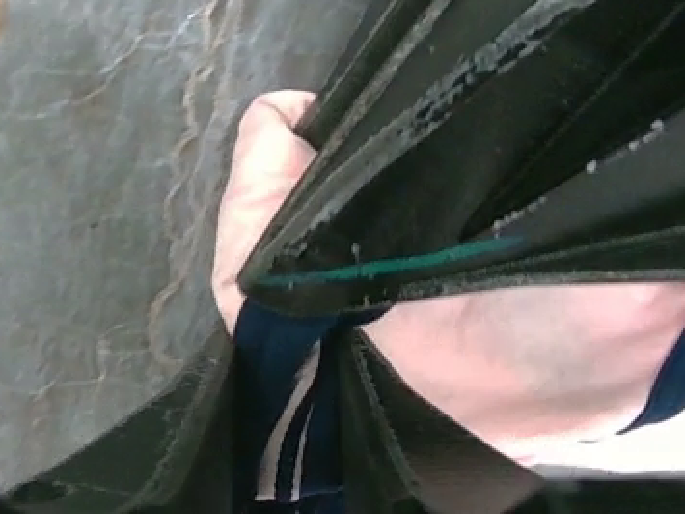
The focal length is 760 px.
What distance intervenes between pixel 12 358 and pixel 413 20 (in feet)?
0.305

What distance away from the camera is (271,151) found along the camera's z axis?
0.430 feet

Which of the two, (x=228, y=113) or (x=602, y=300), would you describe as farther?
(x=602, y=300)

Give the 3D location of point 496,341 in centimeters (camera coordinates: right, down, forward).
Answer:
(3.2, 1.7, 16.0)

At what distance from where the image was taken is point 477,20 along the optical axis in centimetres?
8.5

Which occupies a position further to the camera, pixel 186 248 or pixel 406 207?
pixel 186 248

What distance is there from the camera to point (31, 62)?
0.118m

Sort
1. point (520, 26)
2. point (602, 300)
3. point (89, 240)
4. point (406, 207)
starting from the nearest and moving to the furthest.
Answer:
1. point (520, 26)
2. point (406, 207)
3. point (89, 240)
4. point (602, 300)

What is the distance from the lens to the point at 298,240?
10.8cm

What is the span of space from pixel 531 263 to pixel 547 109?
2.7 centimetres

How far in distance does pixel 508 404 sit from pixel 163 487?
0.350ft

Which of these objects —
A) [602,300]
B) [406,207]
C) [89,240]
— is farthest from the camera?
[602,300]

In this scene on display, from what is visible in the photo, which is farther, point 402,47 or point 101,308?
point 101,308

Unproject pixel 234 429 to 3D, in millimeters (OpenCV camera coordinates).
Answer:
(-19, 30, 132)

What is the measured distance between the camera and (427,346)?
15.5cm

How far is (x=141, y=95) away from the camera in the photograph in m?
0.126

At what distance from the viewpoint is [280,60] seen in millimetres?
133

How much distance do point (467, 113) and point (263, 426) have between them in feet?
0.233

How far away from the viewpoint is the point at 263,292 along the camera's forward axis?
11.6 centimetres

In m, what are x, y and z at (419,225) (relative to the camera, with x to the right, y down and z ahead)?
(0.011, -0.004, 0.106)

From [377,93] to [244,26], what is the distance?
37 mm

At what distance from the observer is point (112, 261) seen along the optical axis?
0.136m

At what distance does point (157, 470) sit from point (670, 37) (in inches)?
2.83
